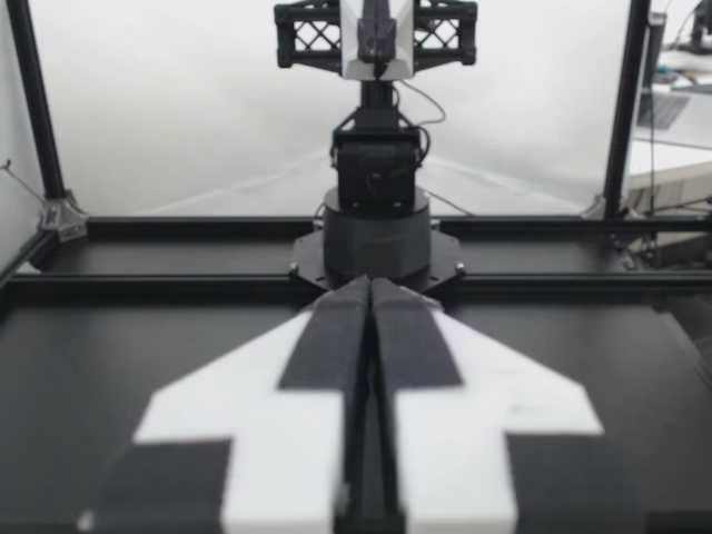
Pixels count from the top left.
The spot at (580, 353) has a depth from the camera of 67 cm.
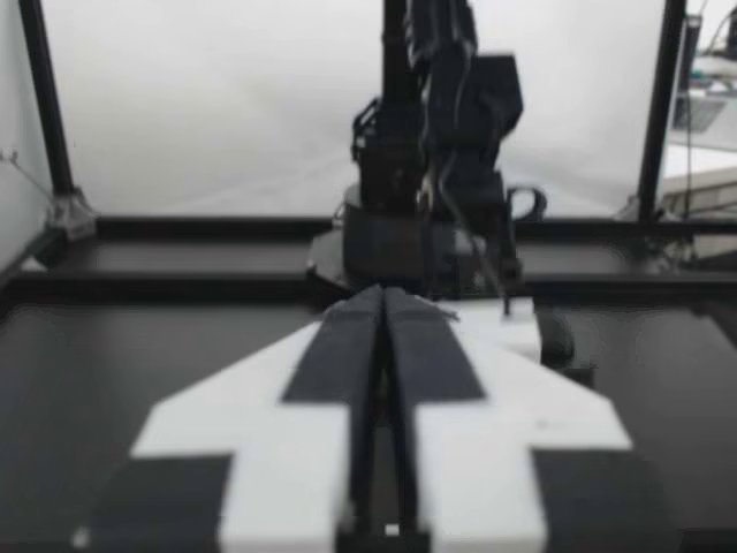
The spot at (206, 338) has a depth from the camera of 68 cm.
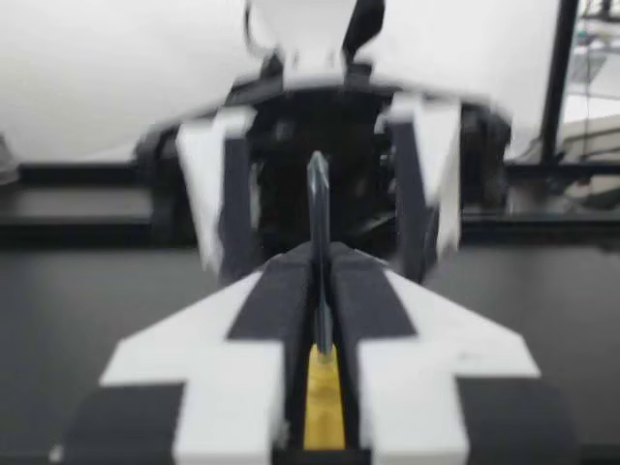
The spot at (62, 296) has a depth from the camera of 55 cm.
